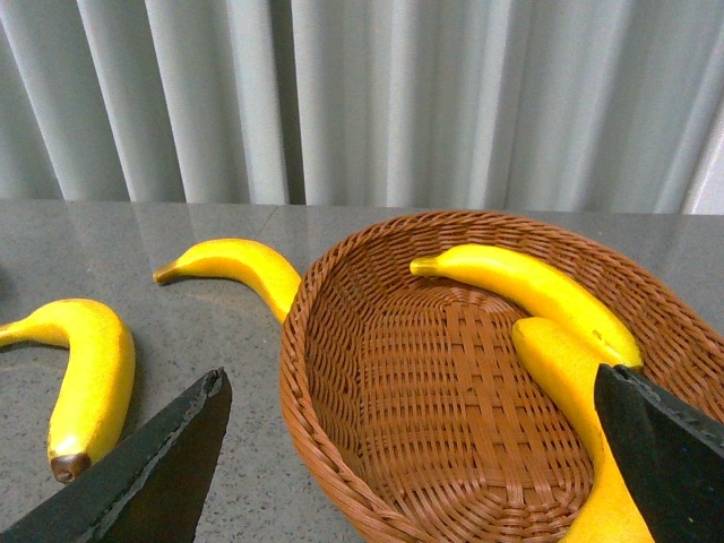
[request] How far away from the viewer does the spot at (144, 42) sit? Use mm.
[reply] Maybe 565 millimetres.
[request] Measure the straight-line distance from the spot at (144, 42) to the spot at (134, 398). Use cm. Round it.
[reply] ~47 centimetres
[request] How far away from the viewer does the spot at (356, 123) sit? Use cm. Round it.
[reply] Roughly 61 centimetres.
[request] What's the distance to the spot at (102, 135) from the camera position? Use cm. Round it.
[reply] Approximately 63 centimetres.
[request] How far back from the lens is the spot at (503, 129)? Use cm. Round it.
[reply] Its depth is about 59 centimetres.
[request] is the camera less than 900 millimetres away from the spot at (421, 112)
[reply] Yes.
